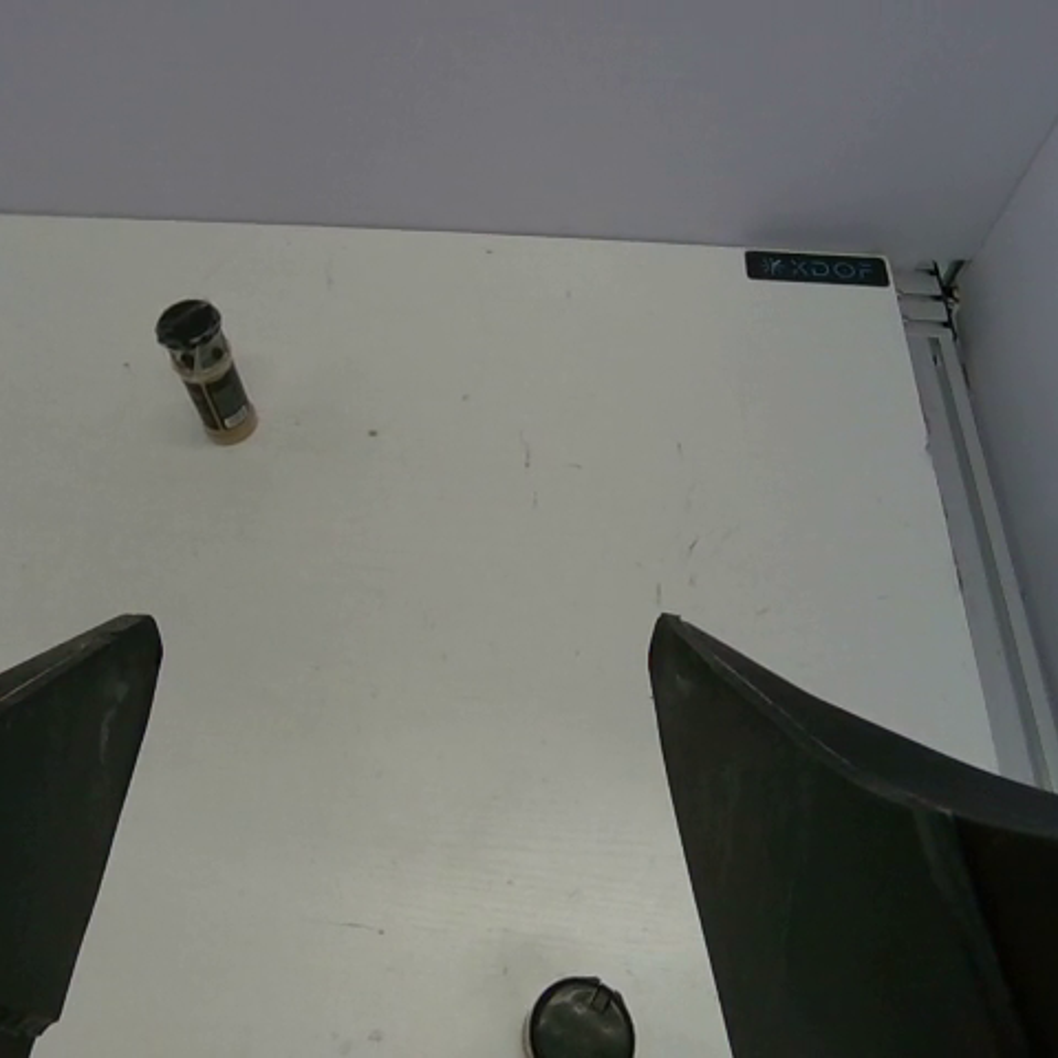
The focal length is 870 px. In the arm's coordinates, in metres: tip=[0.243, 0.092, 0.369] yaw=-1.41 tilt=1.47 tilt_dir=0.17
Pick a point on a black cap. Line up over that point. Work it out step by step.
Black cap: at (583, 1023)
Going straight down, the gripper lands at: (471, 947)
Gap right in the picture ≈ 0.046 m
Gap up in the picture ≈ -0.042 m
Picture right, in the arm's axes = (cos(yaw), sin(yaw)) = (cos(-1.41), sin(-1.41)) = (0.160, -0.987)
Picture up, in the arm's axes = (-sin(yaw), cos(yaw)) = (0.987, 0.160)
Move = gap right × picture right + gap up × picture up = 0.046 × (0.160, -0.987) + (-0.042) × (0.987, 0.160) = (-0.034, -0.052) m
Target = tip + move = (0.243, 0.092) + (-0.034, -0.052) = (0.209, 0.040) m
Distance to move = √((-0.034)² + (-0.052)²) = 0.062 m
Lined up before the move (within 0.02 m)? 0.062 ≥ 0.02, so no
